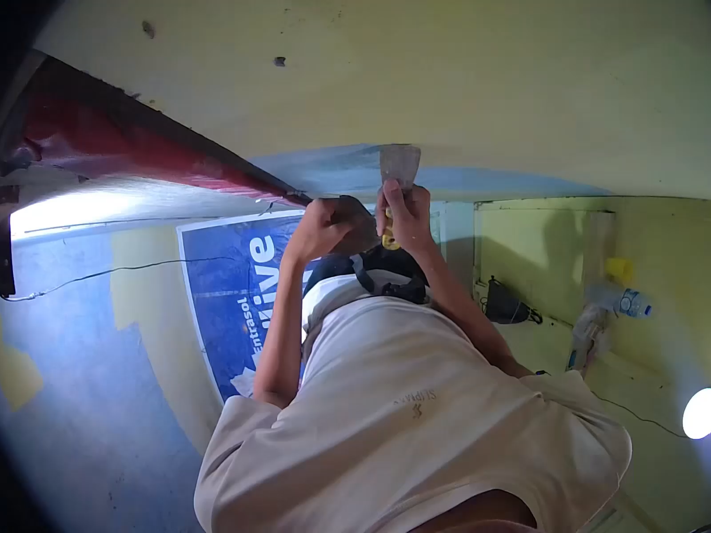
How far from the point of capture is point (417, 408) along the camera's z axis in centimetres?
20.1

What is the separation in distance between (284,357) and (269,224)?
171.3cm

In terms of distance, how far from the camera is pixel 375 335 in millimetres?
328

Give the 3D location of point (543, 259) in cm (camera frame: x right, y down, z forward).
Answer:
(96.7, -3.8, 117.1)

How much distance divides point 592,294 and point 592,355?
1.027 ft

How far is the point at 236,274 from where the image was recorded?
2.069m

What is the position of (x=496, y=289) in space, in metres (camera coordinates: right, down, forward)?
(0.982, 0.168, 1.733)

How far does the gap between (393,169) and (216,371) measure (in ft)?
8.961

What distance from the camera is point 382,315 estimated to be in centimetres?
37.4

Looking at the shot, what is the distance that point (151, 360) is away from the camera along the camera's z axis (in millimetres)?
1445

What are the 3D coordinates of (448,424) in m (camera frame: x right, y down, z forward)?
(0.071, 0.127, 0.182)

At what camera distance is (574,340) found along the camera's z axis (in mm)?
820

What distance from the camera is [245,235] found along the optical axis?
2021 mm

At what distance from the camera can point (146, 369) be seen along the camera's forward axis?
1450 mm

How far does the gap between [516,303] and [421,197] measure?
58.31 inches

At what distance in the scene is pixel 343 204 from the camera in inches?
16.98

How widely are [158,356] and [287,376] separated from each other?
1.710m
